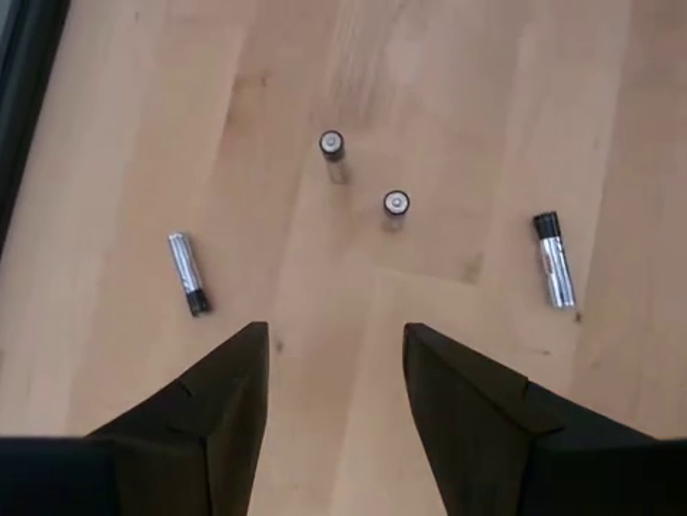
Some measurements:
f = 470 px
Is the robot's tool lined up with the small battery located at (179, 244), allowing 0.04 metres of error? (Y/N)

N

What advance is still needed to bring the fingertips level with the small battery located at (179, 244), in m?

0.127 metres

